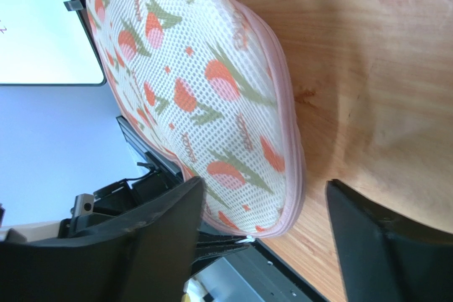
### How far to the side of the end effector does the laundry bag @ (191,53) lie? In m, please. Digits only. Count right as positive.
-0.039

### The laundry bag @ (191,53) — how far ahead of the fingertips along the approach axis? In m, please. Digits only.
0.050

